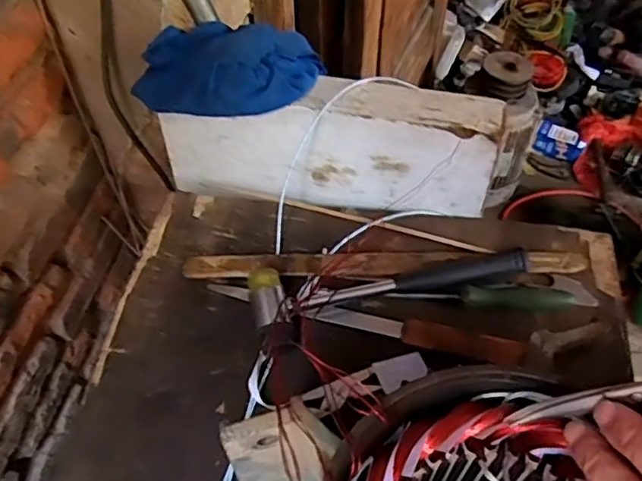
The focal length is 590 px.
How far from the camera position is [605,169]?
160.0 cm

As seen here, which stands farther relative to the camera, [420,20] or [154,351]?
[420,20]

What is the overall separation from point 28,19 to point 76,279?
334 millimetres

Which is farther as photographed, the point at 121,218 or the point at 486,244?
the point at 121,218

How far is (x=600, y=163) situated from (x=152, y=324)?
4.646ft

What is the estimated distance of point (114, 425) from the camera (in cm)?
50.4

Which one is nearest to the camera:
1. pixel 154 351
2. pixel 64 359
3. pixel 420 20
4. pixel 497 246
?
pixel 154 351

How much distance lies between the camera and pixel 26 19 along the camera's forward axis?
2.131 ft

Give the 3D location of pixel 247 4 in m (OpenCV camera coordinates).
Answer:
(-0.102, -0.328, 0.826)

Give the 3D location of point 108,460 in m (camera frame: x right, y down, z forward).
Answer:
(-0.175, 0.182, 0.491)

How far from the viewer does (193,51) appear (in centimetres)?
58.9

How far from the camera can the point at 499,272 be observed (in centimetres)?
57.3

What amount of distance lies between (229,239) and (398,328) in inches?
7.88

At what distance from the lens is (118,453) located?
1.625ft

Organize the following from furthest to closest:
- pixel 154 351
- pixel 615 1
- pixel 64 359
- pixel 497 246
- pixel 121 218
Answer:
pixel 615 1, pixel 121 218, pixel 64 359, pixel 497 246, pixel 154 351

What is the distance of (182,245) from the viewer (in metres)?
0.613

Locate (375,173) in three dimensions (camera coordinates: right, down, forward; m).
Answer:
(0.057, -0.071, 0.626)

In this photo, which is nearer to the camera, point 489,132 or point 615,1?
point 489,132

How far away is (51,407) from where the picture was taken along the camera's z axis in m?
0.783

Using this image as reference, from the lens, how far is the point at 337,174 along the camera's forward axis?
0.641 m

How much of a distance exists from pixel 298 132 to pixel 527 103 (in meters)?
0.902

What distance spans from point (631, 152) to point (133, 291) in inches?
57.39

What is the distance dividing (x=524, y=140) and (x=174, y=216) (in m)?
1.012
